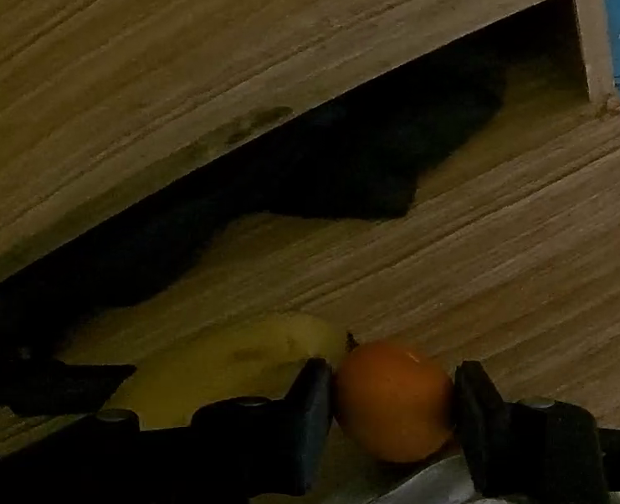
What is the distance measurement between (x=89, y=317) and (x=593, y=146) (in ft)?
0.752

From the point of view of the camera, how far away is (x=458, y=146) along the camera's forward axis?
233 mm

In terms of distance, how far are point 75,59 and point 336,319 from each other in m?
0.175

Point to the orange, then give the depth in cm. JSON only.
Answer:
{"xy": [396, 400], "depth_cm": 13.6}

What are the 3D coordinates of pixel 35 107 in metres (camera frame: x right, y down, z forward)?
(-0.131, -0.066, 0.270)

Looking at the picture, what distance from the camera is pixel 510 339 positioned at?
189 millimetres

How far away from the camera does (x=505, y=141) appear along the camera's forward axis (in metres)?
0.231

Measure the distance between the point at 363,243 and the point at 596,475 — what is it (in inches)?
6.53

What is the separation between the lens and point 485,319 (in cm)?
19.6

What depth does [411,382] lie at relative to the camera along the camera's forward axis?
137 mm

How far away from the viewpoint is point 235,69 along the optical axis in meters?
0.214

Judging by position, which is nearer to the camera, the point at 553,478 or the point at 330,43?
the point at 553,478

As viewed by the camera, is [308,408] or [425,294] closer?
[308,408]

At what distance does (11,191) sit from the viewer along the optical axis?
241mm

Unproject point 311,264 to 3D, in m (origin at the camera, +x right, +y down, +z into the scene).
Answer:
(0.001, 0.005, 0.240)

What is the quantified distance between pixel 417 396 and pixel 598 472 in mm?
64

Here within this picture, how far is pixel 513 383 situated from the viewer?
0.592ft
